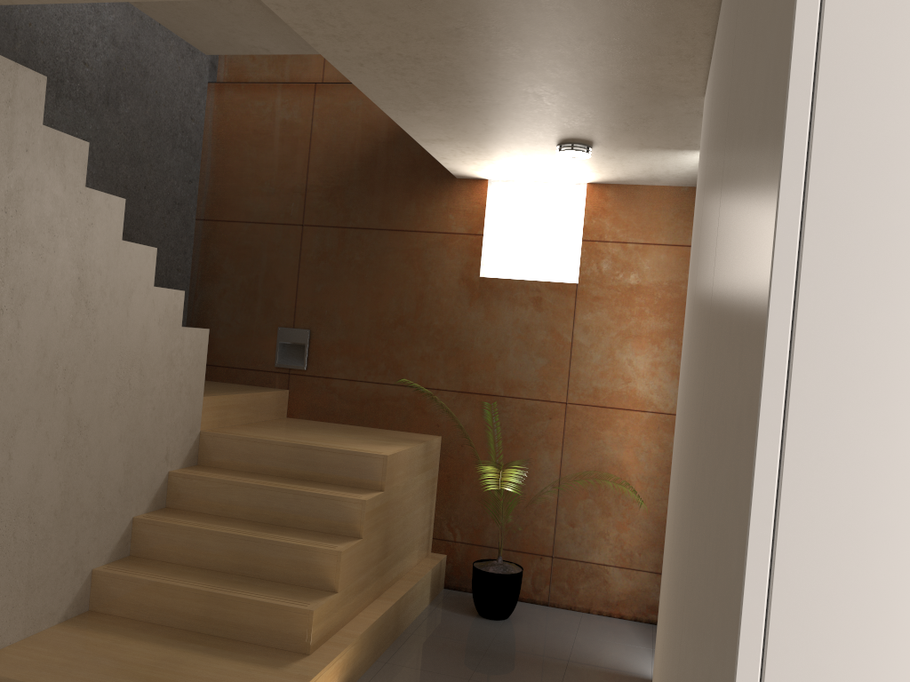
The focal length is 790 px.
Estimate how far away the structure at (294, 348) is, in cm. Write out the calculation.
Opposite edges: (293, 328), (290, 368)
Physical size ≈ 26.6 cm
Size in the image = √((293 - 290)² + (368 - 328)²) = 40 px
Distance from the camera = focal length · physical size / size in the image = 790 · 26.6 / 40 = 525.4 cm
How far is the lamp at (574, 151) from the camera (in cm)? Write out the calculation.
Opposite edges: (556, 149), (592, 152)
Physical size ≈ 17.5 cm
Size in the image = √((592 - 556)² + (152 - 149)²) = 36 px
Distance from the camera = focal length · physical size / size in the image = 790 · 17.5 / 36 = 384.0 cm
